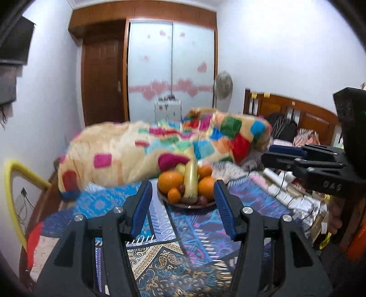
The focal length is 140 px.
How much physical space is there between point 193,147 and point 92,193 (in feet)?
1.690

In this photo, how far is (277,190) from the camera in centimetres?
60.1

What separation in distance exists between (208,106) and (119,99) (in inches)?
64.83

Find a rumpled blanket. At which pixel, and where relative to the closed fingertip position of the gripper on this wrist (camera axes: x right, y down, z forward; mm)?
[128,151], offset (-262, -17, 505)

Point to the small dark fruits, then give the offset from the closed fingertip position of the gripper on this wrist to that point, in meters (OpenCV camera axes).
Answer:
(181, 188), offset (-0.003, 0.060, 0.182)

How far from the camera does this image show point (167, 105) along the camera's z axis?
179.0 centimetres

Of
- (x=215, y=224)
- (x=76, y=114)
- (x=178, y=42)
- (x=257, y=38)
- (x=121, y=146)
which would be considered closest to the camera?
(x=215, y=224)

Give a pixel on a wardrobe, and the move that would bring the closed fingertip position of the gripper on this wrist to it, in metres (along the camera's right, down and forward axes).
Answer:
[172,68], offset (-0.180, -1.255, 1.810)

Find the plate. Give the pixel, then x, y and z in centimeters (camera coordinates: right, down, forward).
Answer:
(183, 204), at (0.0, 13.3, 30.7)

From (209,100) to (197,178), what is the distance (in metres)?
2.224

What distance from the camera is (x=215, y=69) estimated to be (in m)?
2.148

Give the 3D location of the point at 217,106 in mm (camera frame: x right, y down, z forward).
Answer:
(556, -665, 2198)

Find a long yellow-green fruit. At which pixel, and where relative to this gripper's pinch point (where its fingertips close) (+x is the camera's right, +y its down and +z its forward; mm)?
[191,180], offset (19, 45, 198)

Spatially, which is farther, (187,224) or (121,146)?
(121,146)

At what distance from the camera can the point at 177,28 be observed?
1.662 metres

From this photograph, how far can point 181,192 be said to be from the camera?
12.27 inches

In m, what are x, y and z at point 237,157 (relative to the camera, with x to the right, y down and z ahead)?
(0.297, 0.054, 0.730)

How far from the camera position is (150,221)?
0.276 metres

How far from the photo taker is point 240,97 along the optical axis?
5.929 ft

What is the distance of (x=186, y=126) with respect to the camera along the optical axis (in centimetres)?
121.6

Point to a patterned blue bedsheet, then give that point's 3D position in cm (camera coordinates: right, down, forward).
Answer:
(196, 233), at (2.7, 17.3, 24.4)

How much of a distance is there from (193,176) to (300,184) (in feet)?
2.484

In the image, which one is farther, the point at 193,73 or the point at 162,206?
the point at 193,73
